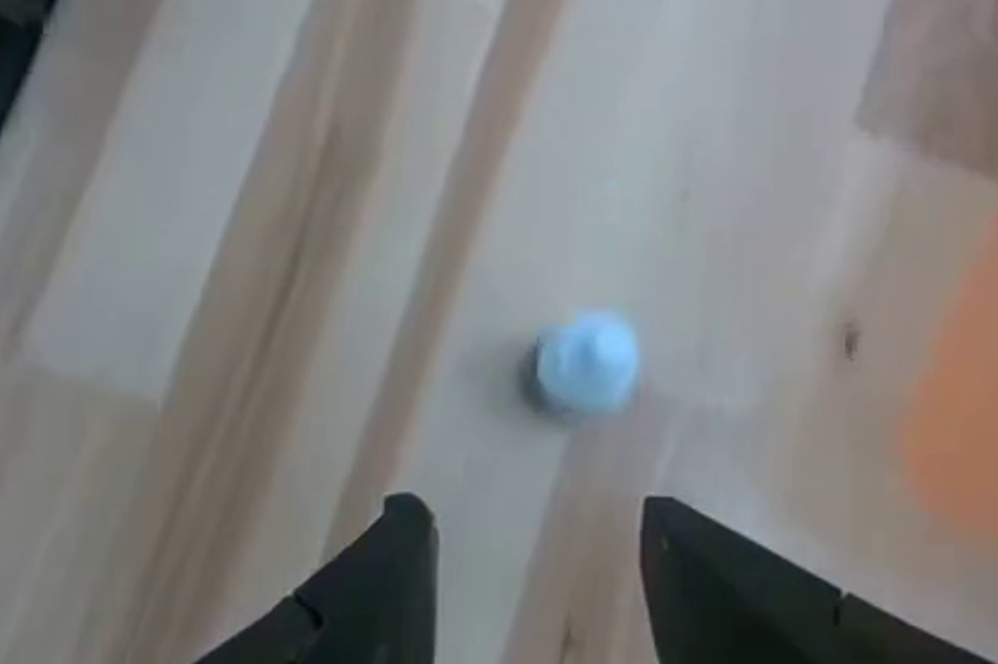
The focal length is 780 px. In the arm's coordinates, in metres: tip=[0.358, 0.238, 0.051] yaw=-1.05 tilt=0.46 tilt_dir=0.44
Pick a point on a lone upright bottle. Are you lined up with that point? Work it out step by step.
Lone upright bottle: pixel (588, 366)
Spot straight below the gripper: (503, 504)
Offset right in the image ≈ 0.011 m
Offset up in the image ≈ 0.025 m
Image right, in the arm's axes = (cos(yaw), sin(yaw)) = (cos(-1.05), sin(-1.05)) = (0.498, -0.867)
Image up, in the arm's axes = (-sin(yaw), cos(yaw)) = (0.867, 0.498)
Move = offset right · image right + offset up · image up = 0.011 · (0.498, -0.867) + 0.025 · (0.867, 0.498) = (0.027, 0.003) m
Goal = tip + move = (0.358, 0.238) + (0.027, 0.003) = (0.385, 0.241) m
Distance to move = √(0.027² + 0.003²) = 0.027 m
Lined up (within 0.02 m)? 0.027 ≥ 0.02, so no
